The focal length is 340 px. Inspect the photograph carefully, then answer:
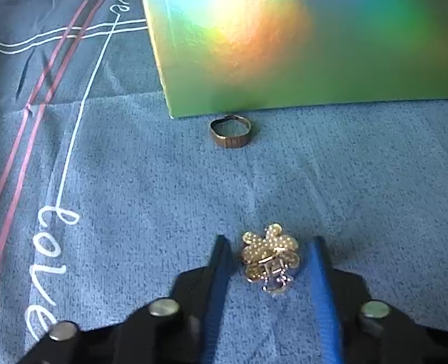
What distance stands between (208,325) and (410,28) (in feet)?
0.482

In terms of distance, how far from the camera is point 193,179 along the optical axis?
6.08 inches

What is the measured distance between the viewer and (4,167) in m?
0.169

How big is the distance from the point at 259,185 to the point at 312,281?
55 millimetres

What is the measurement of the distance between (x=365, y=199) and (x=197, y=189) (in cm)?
7.5

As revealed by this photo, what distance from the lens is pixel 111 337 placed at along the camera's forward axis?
0.238 feet

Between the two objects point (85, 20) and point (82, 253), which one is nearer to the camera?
point (82, 253)

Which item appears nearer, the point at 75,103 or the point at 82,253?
the point at 82,253

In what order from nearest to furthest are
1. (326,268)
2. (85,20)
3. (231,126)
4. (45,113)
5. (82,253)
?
(326,268) < (82,253) < (231,126) < (45,113) < (85,20)

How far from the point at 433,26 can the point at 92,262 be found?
0.620ft

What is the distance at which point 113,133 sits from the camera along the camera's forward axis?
176 millimetres

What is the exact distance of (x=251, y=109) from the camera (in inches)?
6.71

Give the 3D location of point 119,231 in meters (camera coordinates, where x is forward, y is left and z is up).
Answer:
(0.142, 0.046, -0.022)

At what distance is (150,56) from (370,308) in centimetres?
20.2

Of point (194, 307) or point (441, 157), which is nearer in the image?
point (194, 307)

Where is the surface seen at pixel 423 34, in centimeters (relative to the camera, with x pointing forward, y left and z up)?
(12.8, -9.3, 7.0)

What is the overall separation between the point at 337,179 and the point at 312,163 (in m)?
0.014

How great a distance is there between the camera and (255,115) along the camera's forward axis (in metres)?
0.172

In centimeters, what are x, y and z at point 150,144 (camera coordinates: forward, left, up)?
(16.8, 3.7, 1.8)

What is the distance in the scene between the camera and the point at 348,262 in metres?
0.125

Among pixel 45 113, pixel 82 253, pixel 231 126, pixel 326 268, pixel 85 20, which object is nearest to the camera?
pixel 326 268

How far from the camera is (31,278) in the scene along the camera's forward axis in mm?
131

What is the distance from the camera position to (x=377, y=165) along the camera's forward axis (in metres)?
0.149
